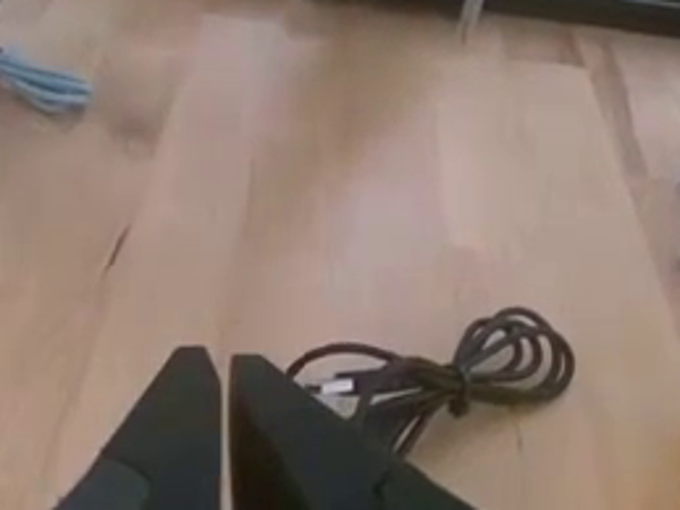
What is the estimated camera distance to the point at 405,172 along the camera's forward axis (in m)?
0.44

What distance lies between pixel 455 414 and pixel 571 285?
0.11m

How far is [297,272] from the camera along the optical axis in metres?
0.37

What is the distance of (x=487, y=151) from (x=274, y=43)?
0.14 meters

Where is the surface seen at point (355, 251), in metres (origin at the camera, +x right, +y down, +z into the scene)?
(0.005, -0.002, 0.390)

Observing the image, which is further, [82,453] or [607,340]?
[607,340]

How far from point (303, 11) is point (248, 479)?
0.50 metres

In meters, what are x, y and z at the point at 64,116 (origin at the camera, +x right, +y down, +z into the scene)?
(-0.142, -0.072, 0.424)

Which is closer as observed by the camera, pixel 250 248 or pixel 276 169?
pixel 250 248

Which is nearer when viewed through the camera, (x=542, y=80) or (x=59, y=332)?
(x=59, y=332)

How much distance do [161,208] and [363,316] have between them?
0.341 ft

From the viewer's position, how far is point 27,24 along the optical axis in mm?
485

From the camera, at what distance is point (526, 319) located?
36.2 cm

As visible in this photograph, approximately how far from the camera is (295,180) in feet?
1.38

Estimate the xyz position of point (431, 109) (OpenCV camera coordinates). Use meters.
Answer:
(0.047, -0.080, 0.494)

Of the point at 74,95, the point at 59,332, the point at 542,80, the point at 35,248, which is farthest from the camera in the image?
the point at 542,80

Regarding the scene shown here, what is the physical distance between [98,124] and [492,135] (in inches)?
8.28

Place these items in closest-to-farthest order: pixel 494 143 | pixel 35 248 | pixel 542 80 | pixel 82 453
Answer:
1. pixel 82 453
2. pixel 35 248
3. pixel 494 143
4. pixel 542 80

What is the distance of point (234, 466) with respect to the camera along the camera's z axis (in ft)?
0.30

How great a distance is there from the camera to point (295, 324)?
1.145 ft

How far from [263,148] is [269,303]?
11.0 cm

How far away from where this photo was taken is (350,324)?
356mm

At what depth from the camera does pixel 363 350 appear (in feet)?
1.12
